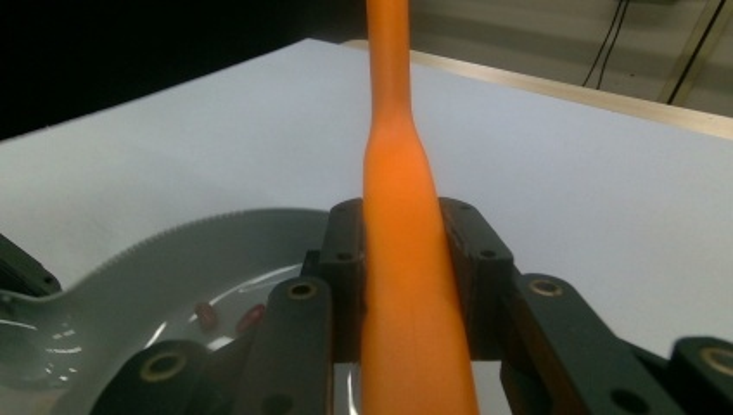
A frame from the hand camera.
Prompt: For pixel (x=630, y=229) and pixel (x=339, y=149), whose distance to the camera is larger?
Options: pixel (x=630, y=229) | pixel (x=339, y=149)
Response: pixel (x=339, y=149)

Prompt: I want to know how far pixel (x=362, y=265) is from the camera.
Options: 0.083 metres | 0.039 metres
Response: 0.083 metres

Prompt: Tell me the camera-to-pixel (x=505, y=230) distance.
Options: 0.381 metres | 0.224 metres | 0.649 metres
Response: 0.224 metres

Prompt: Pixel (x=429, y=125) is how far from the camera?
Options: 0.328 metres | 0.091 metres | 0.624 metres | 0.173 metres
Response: 0.328 metres

